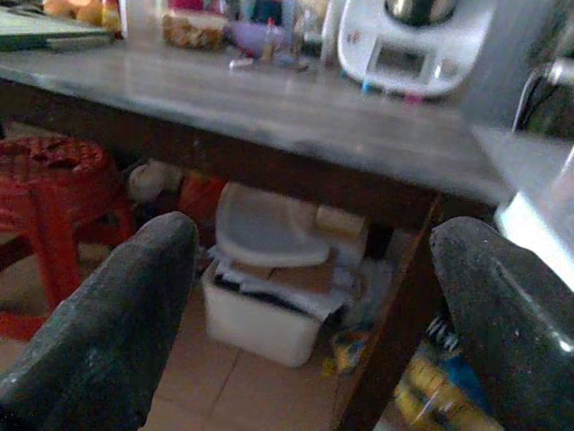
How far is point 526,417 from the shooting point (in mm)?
65

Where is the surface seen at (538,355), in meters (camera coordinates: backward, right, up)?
(-0.061, 0.043, -0.024)

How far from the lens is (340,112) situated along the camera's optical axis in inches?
20.57

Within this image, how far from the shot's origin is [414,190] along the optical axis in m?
0.396

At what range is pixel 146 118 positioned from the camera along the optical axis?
0.434 metres

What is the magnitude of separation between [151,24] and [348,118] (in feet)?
1.628

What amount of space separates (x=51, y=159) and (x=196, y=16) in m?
0.435

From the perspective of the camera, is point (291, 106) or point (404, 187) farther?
point (291, 106)

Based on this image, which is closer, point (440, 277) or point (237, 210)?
point (440, 277)

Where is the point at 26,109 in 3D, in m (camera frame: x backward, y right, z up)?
(-0.486, -0.350, 0.136)

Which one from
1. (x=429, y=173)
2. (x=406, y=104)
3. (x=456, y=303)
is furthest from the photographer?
(x=406, y=104)

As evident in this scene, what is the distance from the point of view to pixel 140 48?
72.8 cm

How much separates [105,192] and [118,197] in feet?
0.182

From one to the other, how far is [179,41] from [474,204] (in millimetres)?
702

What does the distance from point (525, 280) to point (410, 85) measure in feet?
2.262

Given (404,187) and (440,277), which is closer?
(440,277)

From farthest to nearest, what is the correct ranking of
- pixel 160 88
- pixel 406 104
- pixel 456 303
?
pixel 406 104, pixel 160 88, pixel 456 303

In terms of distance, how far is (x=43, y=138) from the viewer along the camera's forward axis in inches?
32.68

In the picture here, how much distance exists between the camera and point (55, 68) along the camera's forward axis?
497 mm

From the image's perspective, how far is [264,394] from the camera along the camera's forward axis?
87.1 cm

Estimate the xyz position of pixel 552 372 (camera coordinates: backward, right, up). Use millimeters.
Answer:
(-59, 43, -26)

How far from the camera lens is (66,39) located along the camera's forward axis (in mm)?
628

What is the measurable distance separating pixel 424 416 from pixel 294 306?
33.9 centimetres
